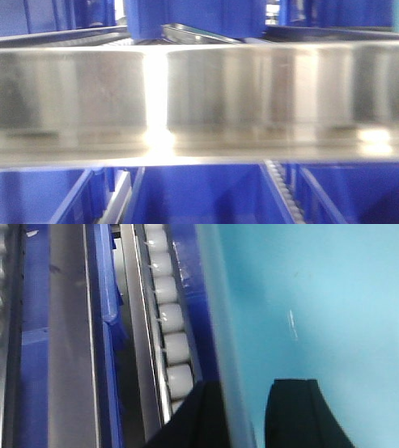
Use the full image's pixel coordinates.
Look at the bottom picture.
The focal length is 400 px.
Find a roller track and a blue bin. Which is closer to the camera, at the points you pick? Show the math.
Roller track: pixel (157, 287), depth ~ 41.8 cm
Blue bin: pixel (365, 279), depth ~ 19.2 cm
Comparison: 19.2 < 41.8
Closer to the camera: blue bin
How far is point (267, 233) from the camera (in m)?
0.198
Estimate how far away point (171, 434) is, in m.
0.083
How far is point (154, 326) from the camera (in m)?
0.395
